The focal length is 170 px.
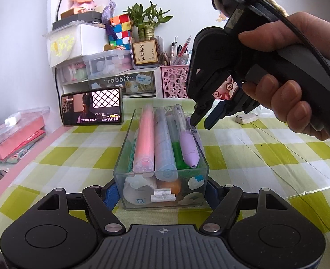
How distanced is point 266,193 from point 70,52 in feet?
1.153

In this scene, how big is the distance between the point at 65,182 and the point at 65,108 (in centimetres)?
22.8

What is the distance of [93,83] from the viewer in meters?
0.320

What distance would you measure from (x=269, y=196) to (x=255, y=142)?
0.550ft

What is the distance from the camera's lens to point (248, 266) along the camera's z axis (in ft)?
0.119

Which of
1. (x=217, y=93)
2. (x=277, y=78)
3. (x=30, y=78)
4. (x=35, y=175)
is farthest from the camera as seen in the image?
(x=30, y=78)

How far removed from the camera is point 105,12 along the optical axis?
0.324 m

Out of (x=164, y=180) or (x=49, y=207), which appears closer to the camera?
(x=49, y=207)

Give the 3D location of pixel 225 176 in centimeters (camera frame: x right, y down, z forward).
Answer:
(6.6, 4.5, 16.8)

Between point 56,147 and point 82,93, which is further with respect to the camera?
point 82,93

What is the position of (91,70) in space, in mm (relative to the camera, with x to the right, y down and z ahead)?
(-151, -133, 302)

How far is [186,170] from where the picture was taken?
0.112 metres

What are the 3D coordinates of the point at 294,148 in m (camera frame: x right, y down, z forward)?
(0.202, 0.019, 0.199)

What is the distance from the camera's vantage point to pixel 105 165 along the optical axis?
203 millimetres

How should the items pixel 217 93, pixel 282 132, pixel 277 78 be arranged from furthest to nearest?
1. pixel 217 93
2. pixel 282 132
3. pixel 277 78

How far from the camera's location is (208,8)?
1.155 ft

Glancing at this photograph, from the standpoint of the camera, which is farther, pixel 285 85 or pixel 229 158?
pixel 229 158

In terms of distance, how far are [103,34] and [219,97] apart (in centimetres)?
32.2

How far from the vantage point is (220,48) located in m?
0.127

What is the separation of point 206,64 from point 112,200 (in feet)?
0.468

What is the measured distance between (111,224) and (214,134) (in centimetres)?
22.3

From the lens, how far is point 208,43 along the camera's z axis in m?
0.126

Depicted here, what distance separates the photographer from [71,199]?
0.264 feet
